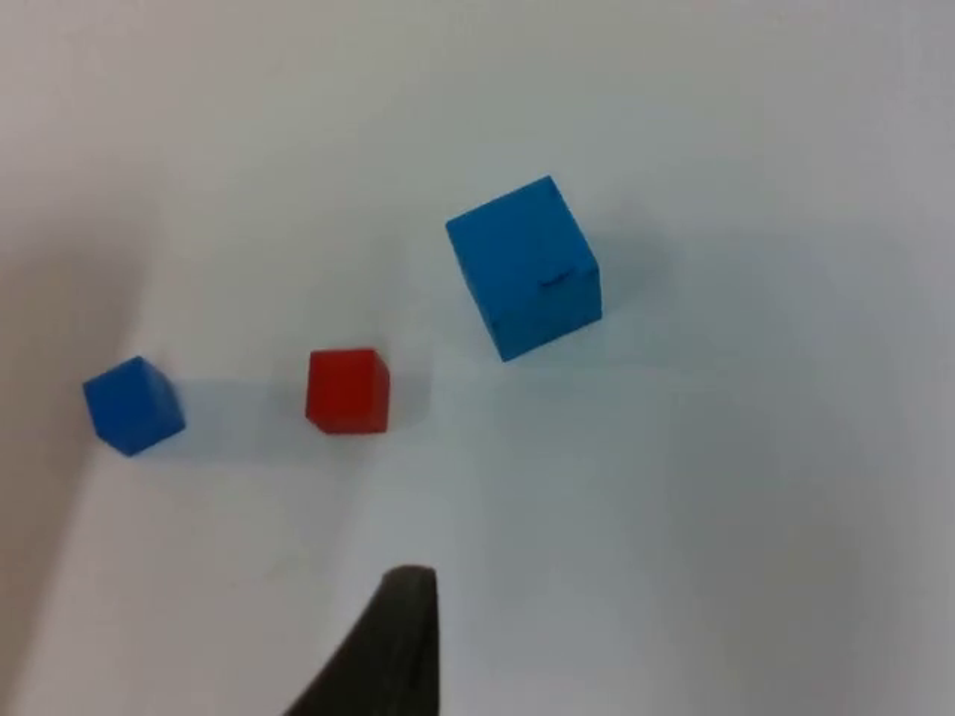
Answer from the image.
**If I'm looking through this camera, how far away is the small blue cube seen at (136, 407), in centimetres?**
39.8 centimetres

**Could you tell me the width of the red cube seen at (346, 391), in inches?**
1.5 inches

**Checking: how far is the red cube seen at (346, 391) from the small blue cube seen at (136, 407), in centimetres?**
9.4 centimetres

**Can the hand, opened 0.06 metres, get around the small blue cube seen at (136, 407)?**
yes

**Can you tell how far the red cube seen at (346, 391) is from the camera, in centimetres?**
38.5 centimetres

